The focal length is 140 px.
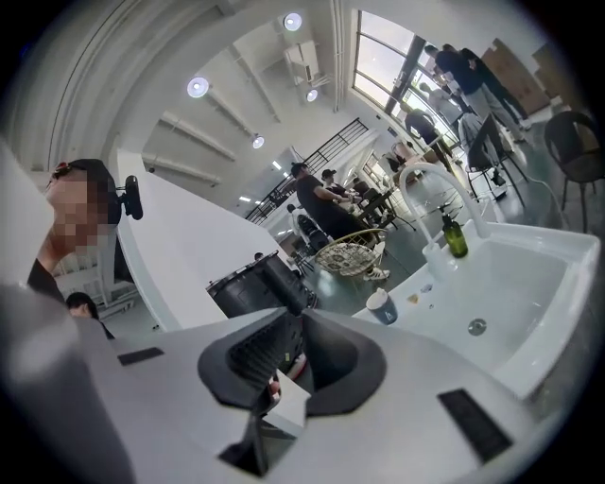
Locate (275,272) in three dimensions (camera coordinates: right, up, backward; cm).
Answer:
(-26.1, -39.8, -178.7)

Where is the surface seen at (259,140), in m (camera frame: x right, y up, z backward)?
(-1.302, 3.618, -4.400)

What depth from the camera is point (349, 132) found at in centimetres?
464.7

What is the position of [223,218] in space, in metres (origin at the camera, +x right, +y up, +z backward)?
(-1.507, 0.474, -2.773)

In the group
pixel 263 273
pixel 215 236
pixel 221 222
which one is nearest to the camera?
pixel 263 273

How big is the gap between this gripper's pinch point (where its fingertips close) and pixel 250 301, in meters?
1.147

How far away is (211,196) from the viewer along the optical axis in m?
5.584

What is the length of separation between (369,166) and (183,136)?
718.8cm

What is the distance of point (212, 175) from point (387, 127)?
6.753 metres

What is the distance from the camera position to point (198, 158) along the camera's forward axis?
4076mm

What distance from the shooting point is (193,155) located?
12.573 ft

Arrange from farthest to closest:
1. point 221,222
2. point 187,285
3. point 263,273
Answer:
point 221,222 > point 263,273 > point 187,285

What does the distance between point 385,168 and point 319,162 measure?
2625 mm

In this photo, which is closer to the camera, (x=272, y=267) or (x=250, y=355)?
(x=250, y=355)

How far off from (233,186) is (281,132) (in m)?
2.968

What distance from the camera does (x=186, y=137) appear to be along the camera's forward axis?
3.170 metres

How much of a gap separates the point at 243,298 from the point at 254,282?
237mm

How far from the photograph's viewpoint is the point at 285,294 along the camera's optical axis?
1.718m

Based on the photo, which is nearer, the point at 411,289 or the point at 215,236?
the point at 411,289

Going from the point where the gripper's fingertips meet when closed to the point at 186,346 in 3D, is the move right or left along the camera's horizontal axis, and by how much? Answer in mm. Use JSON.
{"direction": "left", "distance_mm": 42}

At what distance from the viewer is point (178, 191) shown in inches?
81.47

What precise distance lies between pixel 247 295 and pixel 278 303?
13.91 inches

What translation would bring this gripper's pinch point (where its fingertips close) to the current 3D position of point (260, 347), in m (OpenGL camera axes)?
(-0.015, -0.011, 0.032)

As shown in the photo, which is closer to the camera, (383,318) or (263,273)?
(383,318)

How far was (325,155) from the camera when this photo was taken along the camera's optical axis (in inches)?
200.00

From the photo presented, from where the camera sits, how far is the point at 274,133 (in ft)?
15.772

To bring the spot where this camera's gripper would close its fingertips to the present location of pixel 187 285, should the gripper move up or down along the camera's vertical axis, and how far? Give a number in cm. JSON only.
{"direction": "down", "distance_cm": 18.0}
